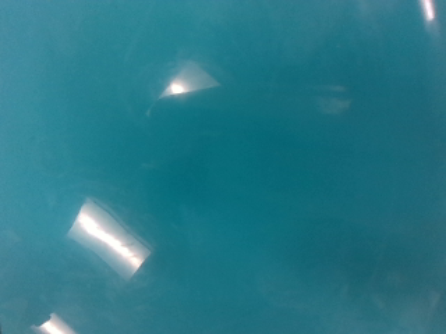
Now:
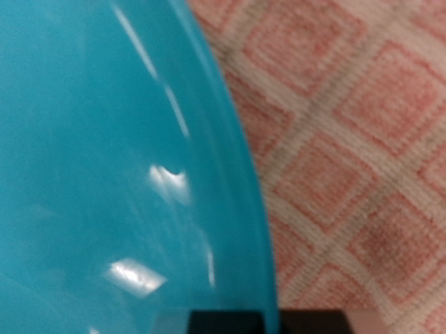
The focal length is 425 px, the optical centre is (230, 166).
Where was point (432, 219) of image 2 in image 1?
out of view
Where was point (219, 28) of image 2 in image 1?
out of view
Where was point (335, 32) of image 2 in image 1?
out of view
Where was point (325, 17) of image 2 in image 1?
out of view
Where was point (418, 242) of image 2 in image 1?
out of view
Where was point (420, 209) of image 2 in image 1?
out of view
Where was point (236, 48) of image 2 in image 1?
out of view
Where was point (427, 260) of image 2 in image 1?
out of view
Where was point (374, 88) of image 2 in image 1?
out of view
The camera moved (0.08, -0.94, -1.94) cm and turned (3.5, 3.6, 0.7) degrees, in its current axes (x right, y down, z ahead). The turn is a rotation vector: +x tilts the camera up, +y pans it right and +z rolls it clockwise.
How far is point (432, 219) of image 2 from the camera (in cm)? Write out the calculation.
Match in image 1: out of view, so can't triangulate
Depth ≈ 8.4 cm
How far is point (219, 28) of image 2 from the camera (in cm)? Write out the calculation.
Match in image 1: out of view, so can't triangulate
Depth ≈ 8.9 cm
